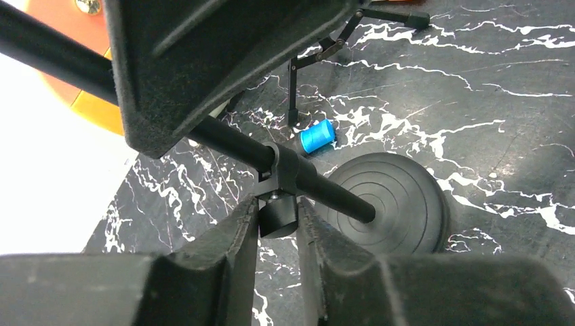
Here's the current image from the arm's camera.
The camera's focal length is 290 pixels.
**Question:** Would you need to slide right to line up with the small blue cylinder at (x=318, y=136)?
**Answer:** yep

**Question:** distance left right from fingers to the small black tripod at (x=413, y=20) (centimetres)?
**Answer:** Approximately 13.1 centimetres to the right.

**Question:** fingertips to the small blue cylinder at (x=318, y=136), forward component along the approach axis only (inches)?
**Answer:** That'd be 5.3 inches.

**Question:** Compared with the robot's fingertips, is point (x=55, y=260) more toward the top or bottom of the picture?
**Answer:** Point (x=55, y=260) is closer to the bottom edge than the robot's fingertips.

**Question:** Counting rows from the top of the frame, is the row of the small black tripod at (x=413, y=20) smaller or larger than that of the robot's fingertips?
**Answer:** The row number is smaller for the small black tripod at (x=413, y=20).

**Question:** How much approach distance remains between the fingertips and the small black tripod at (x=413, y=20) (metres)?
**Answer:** Around 0.208 metres to go.

